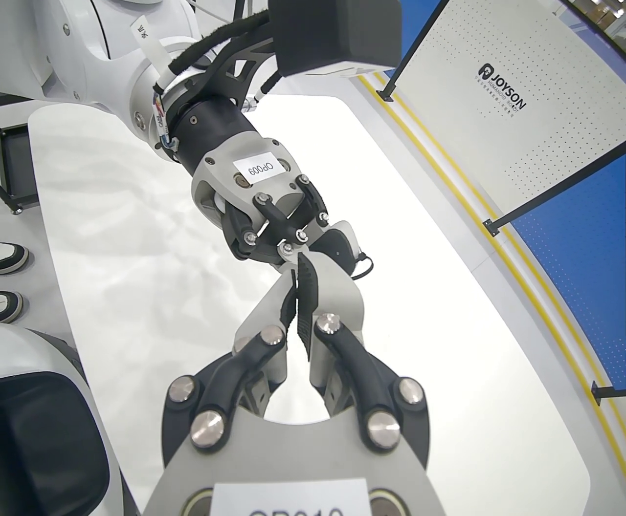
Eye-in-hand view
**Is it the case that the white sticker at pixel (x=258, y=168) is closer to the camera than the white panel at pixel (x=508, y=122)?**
yes

